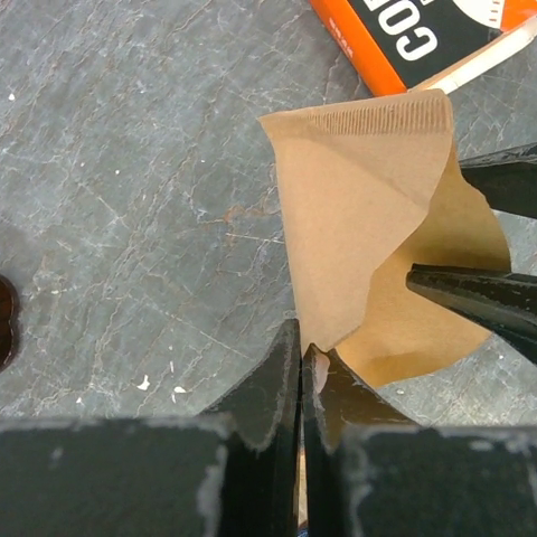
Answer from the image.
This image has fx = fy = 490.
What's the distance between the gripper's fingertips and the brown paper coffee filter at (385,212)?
~50 mm
